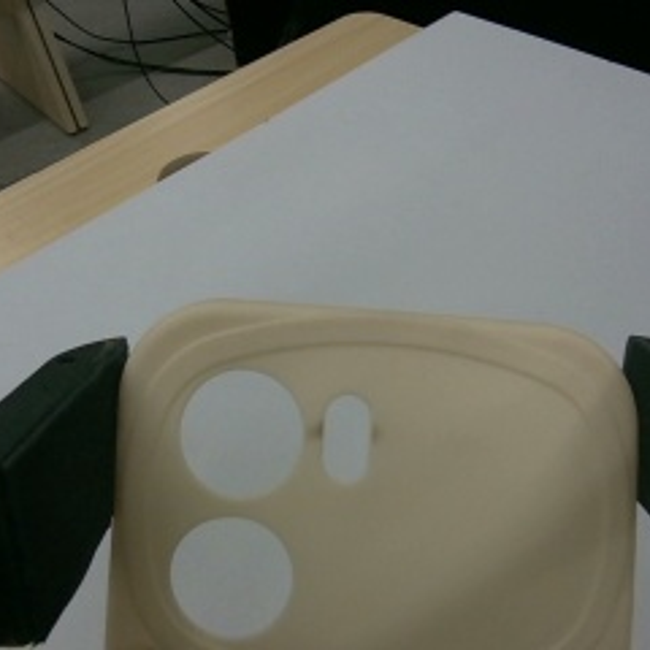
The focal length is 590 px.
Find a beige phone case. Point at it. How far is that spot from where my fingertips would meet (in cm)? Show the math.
Where the fingertips would meet: at (374, 364), depth ≈ 11.4 cm
Beige phone case: at (418, 524), depth ≈ 8.9 cm
Forward = object depth - fingertip depth = 8.9 - 11.4 = -2.5 cm
Right of the fingertips ≈ 0.5 cm
Down from the fingertips ≈ 2.3 cm
Straight-line distance = √(forward² + right² + down²) = √((-2.5)² + 0.5² + 2.3²) = 3.4 cm
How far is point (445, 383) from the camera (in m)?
0.088
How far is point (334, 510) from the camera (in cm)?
9.0
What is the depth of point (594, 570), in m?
0.087
